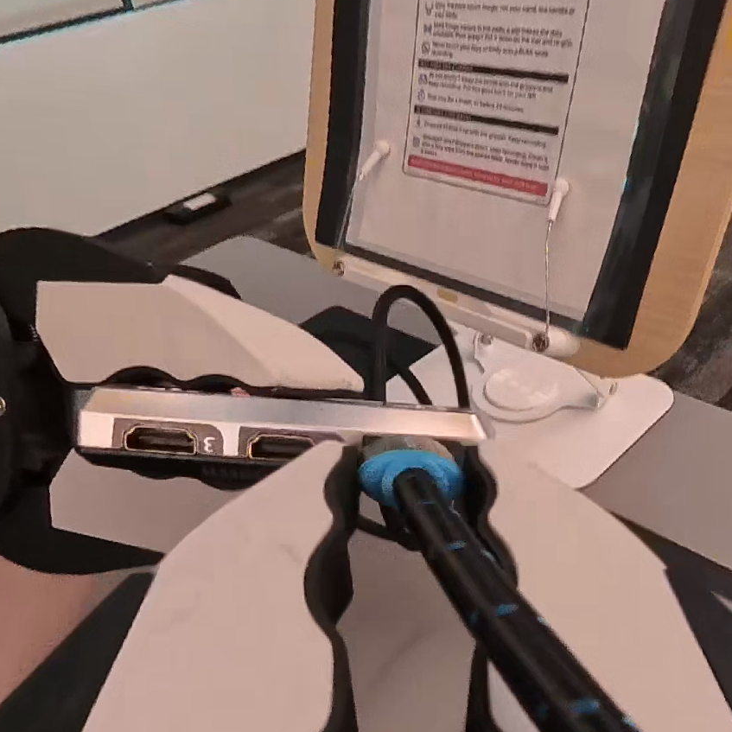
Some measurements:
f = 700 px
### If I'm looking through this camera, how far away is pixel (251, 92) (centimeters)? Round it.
About 353 cm from the camera.

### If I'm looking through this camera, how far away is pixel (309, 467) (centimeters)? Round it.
About 12 cm from the camera.

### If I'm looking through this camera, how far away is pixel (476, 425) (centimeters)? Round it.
About 15 cm from the camera.

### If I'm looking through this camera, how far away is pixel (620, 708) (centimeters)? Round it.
About 7 cm from the camera.

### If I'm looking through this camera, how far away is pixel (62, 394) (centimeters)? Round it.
About 22 cm from the camera.

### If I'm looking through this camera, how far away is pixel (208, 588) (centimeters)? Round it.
About 9 cm from the camera.

